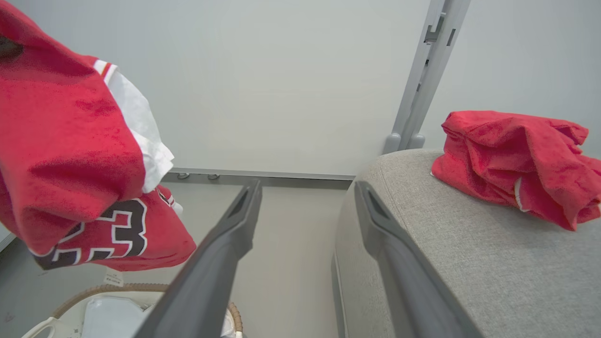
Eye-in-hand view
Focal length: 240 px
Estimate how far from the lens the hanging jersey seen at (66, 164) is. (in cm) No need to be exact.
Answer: Roughly 12 cm.
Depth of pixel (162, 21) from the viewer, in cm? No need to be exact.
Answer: Roughly 50 cm.
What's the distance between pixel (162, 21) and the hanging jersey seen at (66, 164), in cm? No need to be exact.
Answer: Roughly 52 cm.
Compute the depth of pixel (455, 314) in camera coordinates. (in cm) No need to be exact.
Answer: Roughly 5 cm.
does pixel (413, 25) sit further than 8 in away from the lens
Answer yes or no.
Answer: Yes.
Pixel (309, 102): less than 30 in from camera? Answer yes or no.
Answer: Yes.
